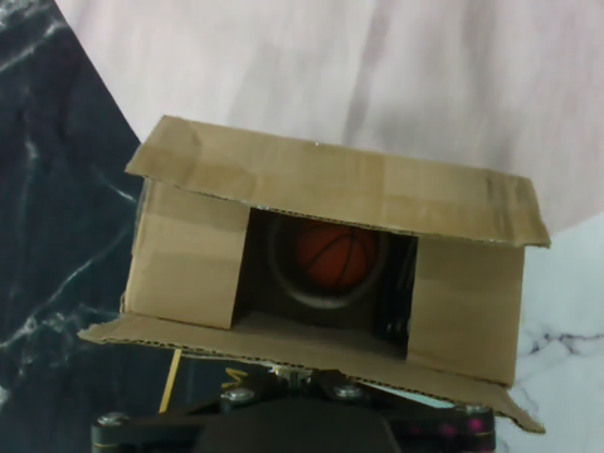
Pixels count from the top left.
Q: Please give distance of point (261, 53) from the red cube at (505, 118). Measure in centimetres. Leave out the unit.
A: no red cube visible
